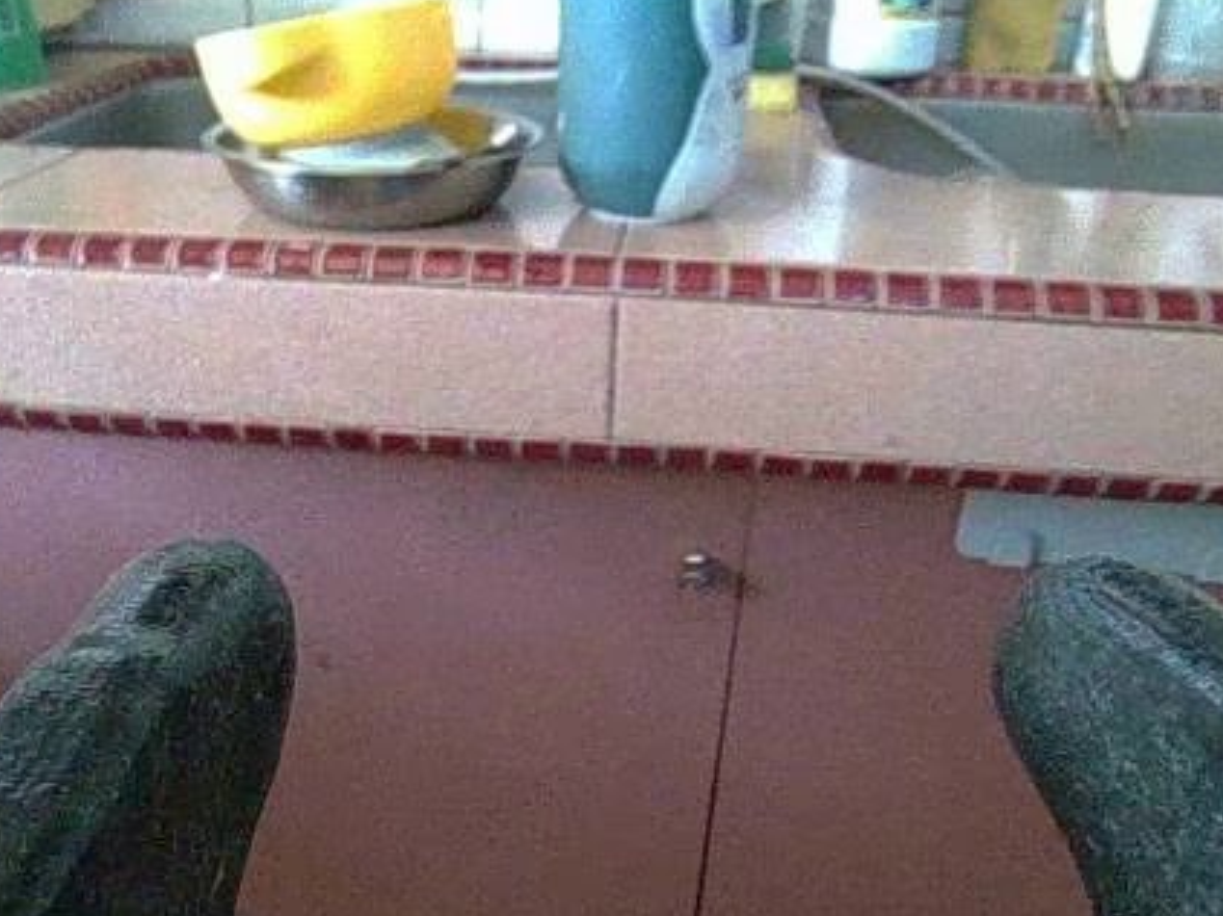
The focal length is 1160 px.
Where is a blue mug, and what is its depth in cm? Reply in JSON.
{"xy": [651, 39], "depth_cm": 44.2}
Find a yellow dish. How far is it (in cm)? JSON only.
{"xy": [348, 73], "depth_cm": 44.9}
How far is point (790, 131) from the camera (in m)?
0.652
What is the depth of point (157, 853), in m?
0.071
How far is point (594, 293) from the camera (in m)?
0.441
